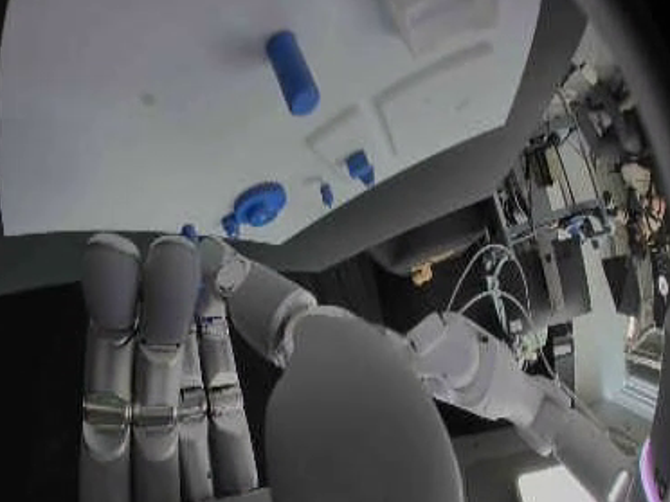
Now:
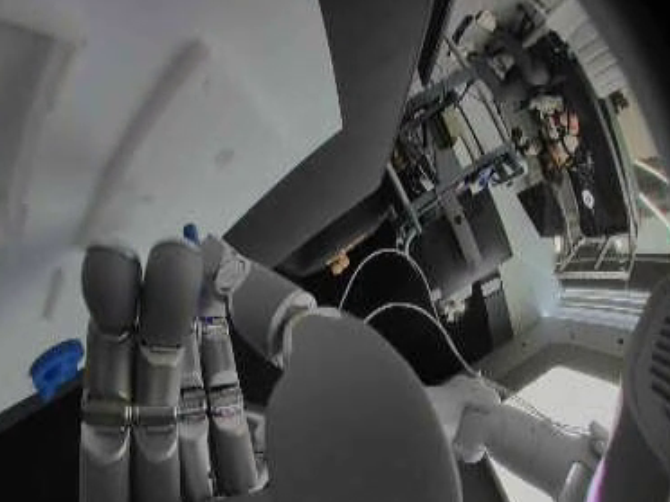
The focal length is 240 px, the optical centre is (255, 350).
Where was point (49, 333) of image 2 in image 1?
[290, 163]
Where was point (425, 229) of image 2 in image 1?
[517, 258]
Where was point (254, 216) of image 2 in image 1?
[424, 168]
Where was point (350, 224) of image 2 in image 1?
[446, 233]
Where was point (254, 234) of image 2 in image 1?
[412, 187]
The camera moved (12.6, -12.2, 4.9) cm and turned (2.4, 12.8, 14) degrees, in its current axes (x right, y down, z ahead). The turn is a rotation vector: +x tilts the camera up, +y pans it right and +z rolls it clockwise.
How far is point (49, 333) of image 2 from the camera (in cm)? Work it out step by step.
In image 1: (290, 163)
Lens distortion: too large to triangulate
Depth ≈ 15.8 cm
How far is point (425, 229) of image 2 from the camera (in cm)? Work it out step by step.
In image 1: (517, 258)
Lens distortion: too large to triangulate
Depth ≈ 90.3 cm
